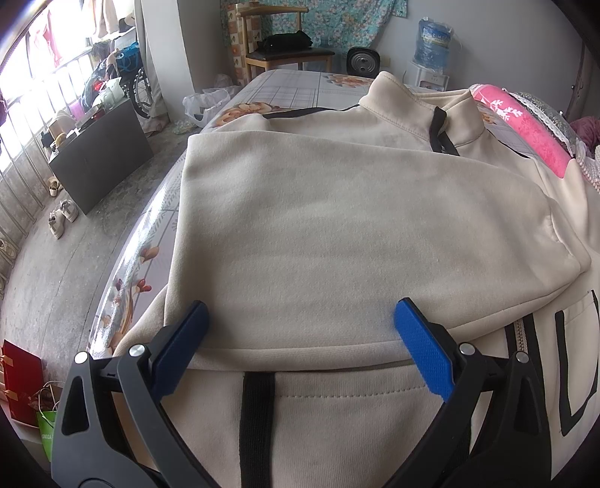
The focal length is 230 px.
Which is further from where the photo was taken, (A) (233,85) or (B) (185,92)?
(A) (233,85)

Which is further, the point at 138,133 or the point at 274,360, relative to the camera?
the point at 138,133

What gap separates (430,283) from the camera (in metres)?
0.115

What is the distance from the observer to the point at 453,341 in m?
0.068

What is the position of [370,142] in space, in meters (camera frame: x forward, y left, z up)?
(0.204, -0.067, 0.094)

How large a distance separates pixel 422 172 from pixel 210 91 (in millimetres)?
1530

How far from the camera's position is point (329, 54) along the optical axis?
0.920 metres

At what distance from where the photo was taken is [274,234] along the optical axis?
0.133 m

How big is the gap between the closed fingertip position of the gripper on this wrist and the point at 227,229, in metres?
0.060

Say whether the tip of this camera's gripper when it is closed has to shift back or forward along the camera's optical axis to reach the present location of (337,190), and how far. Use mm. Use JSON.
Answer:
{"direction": "forward", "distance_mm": 30}

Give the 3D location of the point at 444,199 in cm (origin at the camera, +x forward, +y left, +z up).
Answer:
(15.2, -11.0, 3.0)

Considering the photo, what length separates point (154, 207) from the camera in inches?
6.55

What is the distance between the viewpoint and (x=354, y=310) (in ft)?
0.359

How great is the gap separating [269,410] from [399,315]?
77 millimetres

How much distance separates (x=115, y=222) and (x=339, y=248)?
1.114 meters

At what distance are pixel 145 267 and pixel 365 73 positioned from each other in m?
1.738

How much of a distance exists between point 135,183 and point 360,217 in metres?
1.247

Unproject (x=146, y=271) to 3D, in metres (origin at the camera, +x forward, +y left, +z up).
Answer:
(0.131, 0.106, -0.022)

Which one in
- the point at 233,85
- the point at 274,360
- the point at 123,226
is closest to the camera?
the point at 274,360

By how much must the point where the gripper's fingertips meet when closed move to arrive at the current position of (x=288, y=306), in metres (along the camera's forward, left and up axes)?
(-0.021, 0.006, 0.002)

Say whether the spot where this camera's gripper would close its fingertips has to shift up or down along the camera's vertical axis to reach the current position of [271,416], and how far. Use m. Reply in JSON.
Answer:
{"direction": "down", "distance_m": 0.046}

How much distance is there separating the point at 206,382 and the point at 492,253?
19.2 cm

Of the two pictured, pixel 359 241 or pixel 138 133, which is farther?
pixel 138 133

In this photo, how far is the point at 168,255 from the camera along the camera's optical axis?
139 mm

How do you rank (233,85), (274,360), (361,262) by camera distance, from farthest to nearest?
(233,85), (361,262), (274,360)

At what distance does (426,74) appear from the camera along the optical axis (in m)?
1.132

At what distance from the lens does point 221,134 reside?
0.184 m
